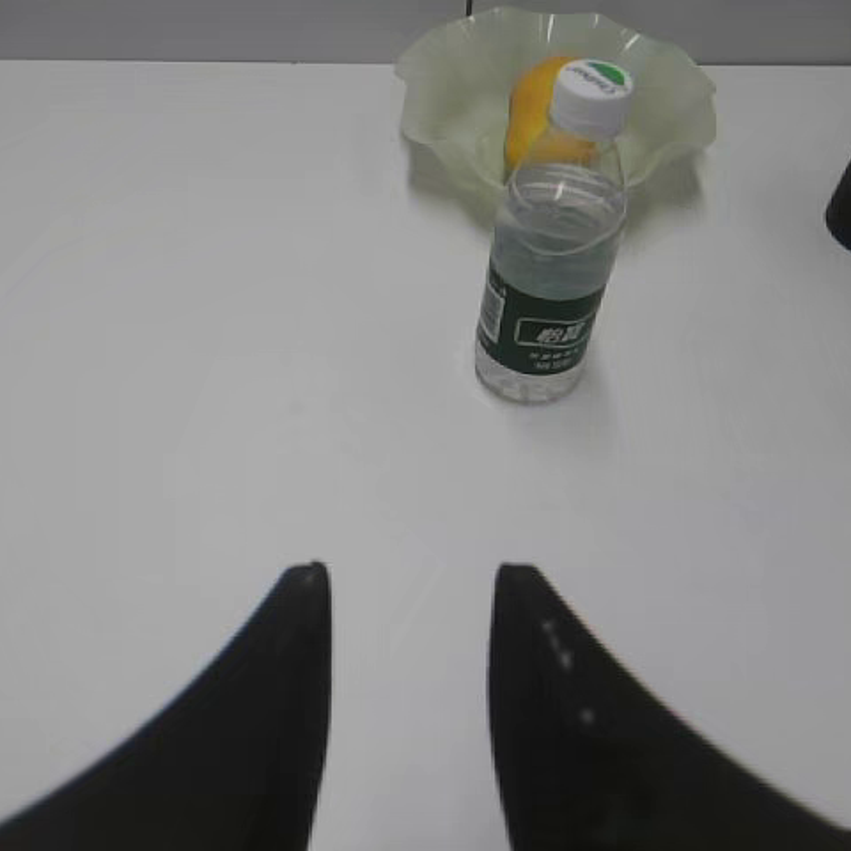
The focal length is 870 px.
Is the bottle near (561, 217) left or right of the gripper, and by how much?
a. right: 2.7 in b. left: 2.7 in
a. right: 2.7 in

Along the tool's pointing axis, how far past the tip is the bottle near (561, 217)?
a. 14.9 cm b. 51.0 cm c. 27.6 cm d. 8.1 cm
c. 27.6 cm

